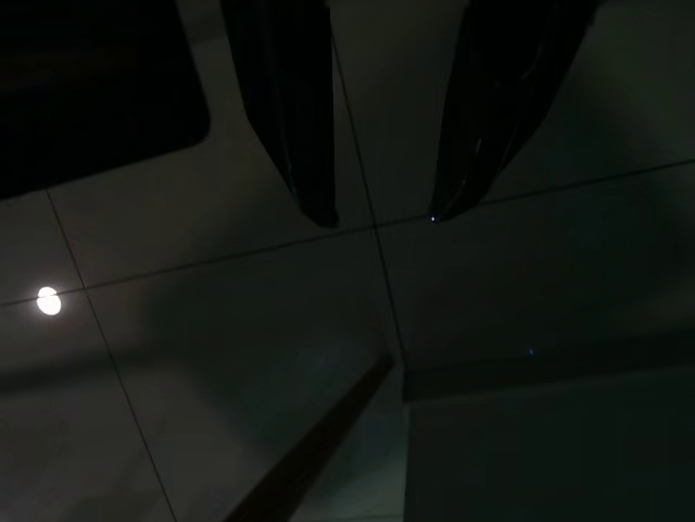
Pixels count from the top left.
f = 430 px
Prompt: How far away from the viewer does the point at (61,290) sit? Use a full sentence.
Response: The z-distance from the camera to the point at (61,290) is 0.879 metres.

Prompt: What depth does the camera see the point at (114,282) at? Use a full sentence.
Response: Relative to the camera, the point at (114,282) sits at a depth of 0.854 metres.

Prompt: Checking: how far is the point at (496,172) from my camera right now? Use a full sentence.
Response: Looking through the camera, the point at (496,172) is about 0.084 metres away.

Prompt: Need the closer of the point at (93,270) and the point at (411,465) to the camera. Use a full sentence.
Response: From the camera's viewpoint, the closer of the point at (93,270) and the point at (411,465) is the point at (411,465).

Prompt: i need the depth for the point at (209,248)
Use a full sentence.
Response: The camera sees the point at (209,248) at a depth of 0.808 metres.

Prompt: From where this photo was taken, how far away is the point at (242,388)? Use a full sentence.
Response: In camera coordinates, the point at (242,388) has a depth of 0.869 metres.

